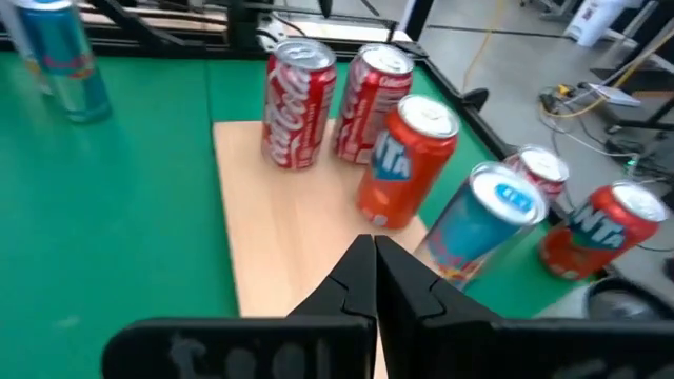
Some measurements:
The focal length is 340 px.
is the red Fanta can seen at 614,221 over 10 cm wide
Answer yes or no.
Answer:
no
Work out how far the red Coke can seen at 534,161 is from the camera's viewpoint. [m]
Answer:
0.351
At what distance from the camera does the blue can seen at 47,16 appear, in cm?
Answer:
32.3
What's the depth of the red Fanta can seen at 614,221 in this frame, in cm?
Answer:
34.4
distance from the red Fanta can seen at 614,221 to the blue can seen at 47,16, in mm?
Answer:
592
